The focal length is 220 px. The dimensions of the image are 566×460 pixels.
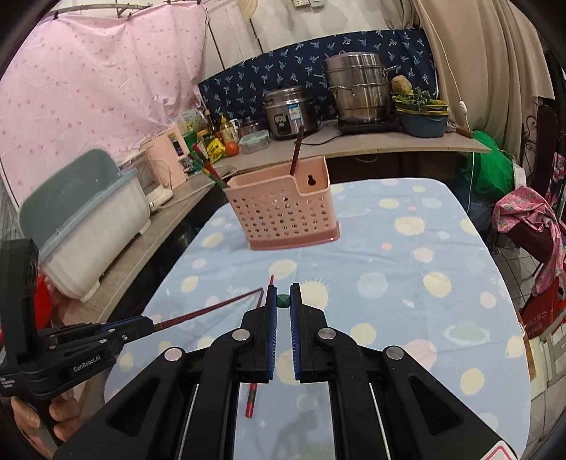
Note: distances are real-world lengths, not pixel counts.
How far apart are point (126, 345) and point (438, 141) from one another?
112.7cm

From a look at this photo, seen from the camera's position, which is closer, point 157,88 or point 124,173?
point 124,173

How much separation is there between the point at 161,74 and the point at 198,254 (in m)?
1.11

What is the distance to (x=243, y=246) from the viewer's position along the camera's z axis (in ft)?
1.58

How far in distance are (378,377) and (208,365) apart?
5.9 centimetres

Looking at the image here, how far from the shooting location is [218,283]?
1.328ft

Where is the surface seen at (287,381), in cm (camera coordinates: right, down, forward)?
(0.4, 17.7, 22.8)

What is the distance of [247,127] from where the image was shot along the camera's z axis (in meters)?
1.14

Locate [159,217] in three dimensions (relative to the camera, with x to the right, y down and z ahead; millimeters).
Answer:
(-396, -64, 612)

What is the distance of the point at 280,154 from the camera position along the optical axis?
83.9cm

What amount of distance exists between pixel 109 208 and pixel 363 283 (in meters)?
0.59

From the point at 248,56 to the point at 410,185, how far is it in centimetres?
128.8

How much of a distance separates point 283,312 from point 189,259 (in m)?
0.30

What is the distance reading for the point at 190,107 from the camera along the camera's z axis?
1147mm

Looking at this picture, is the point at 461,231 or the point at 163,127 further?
the point at 163,127

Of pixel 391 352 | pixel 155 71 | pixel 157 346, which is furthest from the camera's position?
pixel 155 71

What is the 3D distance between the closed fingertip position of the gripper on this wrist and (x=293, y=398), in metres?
0.17

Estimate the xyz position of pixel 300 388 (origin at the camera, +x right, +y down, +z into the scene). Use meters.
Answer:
(0.019, 0.180, 0.217)

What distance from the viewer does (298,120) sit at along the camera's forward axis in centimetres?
93.7

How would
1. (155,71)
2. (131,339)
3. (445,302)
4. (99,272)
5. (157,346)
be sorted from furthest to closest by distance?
1. (155,71)
2. (99,272)
3. (157,346)
4. (445,302)
5. (131,339)

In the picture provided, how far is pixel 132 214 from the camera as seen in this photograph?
0.50m

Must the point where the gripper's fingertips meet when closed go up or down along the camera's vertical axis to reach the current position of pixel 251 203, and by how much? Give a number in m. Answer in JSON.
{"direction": "up", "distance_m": 0.097}

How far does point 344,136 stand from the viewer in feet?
2.77

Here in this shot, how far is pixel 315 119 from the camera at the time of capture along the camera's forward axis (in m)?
0.99

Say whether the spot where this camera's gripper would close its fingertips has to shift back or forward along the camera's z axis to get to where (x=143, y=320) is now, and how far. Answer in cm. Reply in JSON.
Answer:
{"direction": "forward", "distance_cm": 4.1}

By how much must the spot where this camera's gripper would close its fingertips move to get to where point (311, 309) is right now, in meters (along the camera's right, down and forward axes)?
(0.011, -0.003, -0.032)

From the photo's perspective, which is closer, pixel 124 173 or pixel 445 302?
pixel 445 302
